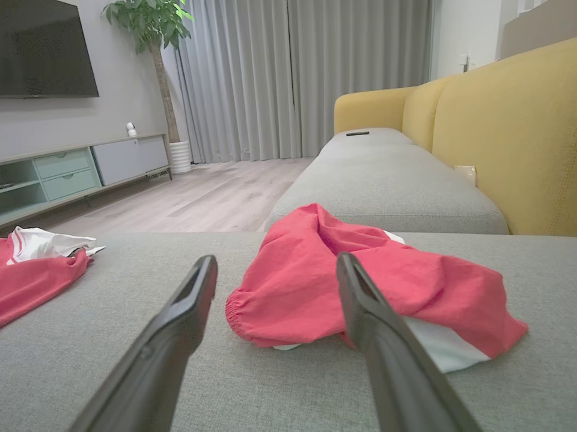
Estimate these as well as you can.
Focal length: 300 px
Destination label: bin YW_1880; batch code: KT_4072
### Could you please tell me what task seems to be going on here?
The gripper seems to be about to pick up or tidy a piece of red and white clothing from the grey couch.

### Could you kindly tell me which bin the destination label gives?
The destination label gives bin YW_1880.

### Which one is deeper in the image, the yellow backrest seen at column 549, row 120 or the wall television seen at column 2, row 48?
wall television

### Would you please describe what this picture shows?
A two-fingered gripper is held over a grey upholstered surface with red and white fabric items on it, in a living room with a yellow-backed sofa, grey curtains, a potted plant and a wall-mounted television.

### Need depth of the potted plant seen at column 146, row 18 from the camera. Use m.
3.00

